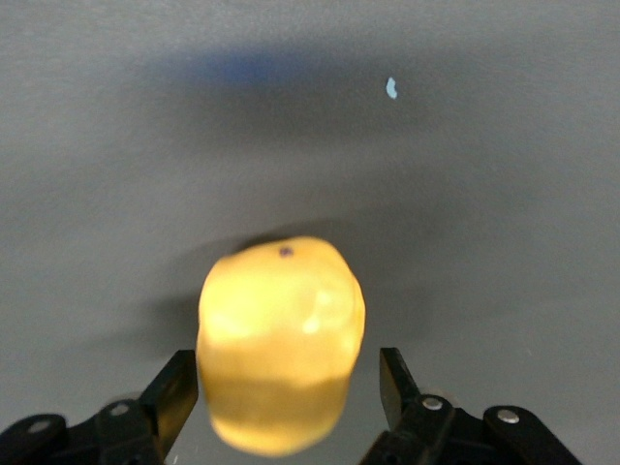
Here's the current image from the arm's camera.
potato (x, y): 281,339
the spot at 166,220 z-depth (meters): 0.144
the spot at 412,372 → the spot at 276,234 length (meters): 0.111
